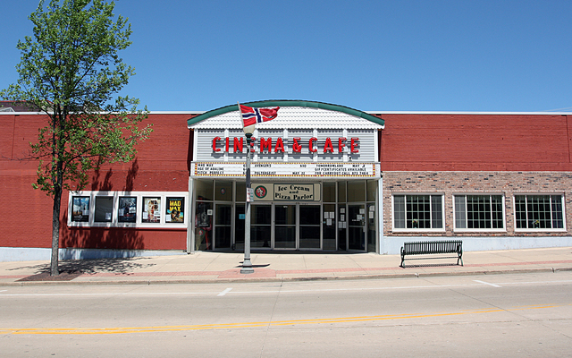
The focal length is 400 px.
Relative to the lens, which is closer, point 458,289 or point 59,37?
point 458,289

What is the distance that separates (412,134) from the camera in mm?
18047

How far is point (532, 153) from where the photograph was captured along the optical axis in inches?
711

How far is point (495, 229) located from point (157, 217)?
48.7 ft

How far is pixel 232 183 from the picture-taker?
780 inches

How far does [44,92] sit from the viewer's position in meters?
13.2

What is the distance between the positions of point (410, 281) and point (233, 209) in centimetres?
1031

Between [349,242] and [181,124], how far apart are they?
31.4 feet

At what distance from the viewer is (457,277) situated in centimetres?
1260

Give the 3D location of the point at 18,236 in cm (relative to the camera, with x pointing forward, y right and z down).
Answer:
(1794, -1186, 255)

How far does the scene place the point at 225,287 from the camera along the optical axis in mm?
11633

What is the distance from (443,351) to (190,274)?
9.47m

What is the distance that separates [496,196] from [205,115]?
13.3 meters

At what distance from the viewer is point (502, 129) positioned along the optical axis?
18109mm

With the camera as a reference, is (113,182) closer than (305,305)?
No

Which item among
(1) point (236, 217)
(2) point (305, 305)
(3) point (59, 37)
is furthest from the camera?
(1) point (236, 217)

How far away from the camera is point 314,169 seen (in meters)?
17.0

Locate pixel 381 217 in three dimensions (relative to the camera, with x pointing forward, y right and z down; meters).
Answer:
(17.53, 4.12, 1.68)

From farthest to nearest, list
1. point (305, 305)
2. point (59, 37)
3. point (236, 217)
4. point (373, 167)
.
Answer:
point (236, 217), point (373, 167), point (59, 37), point (305, 305)

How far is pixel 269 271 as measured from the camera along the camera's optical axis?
1374 cm

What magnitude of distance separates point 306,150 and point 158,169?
662 centimetres

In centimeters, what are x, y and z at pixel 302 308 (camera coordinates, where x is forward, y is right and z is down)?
(857, 35, 273)

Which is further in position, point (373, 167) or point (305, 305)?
point (373, 167)
